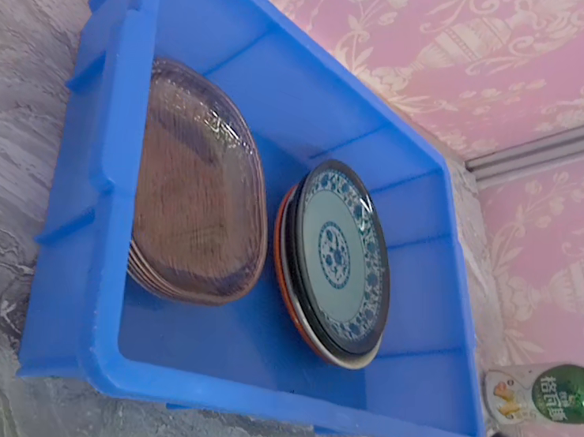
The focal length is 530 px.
I'm wondering how far pixel (408, 262) is from pixel (148, 261).
a) 11.8in
b) 50.9in
c) 24.5in
Answer:
a)
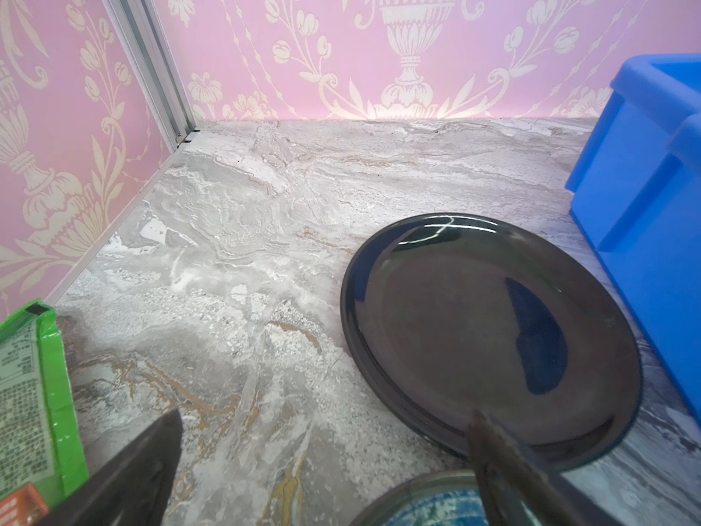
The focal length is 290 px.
I'm wondering how far pixel (613, 264) is from pixel (158, 368).
a) 11.3in
b) 21.8in
c) 42.1in
d) 81.4in
Answer:
a)
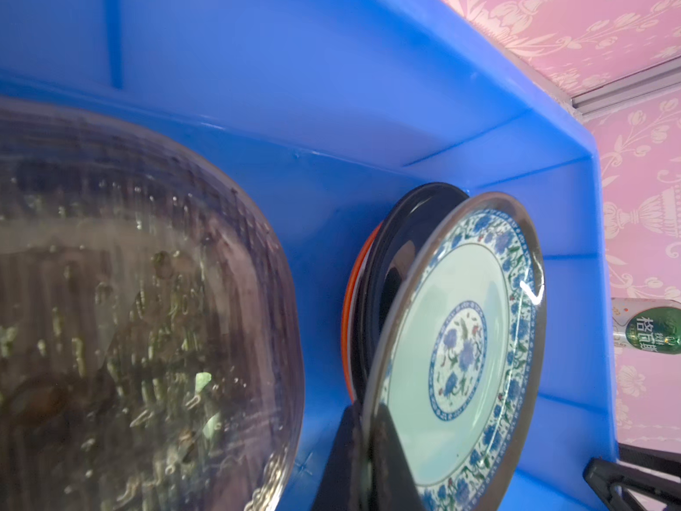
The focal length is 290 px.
I'm wondering how far pixel (39, 268) is from pixel (169, 187).
a) 1.5in
b) 0.9in
Answer:
a)
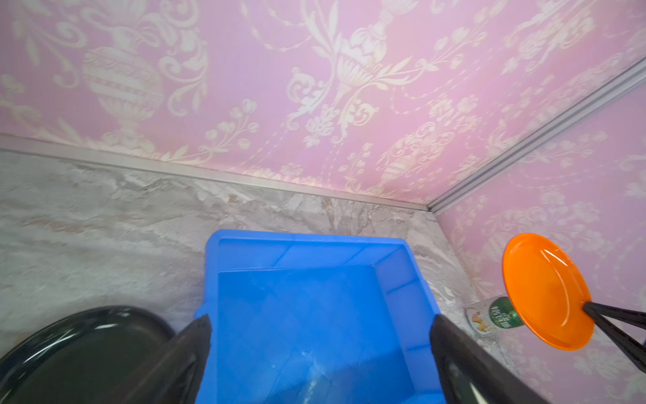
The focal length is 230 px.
I'm wondering how far pixel (565, 151) is from pixel (316, 105).
a) 26.8in
b) 14.9in
Answer:
a)
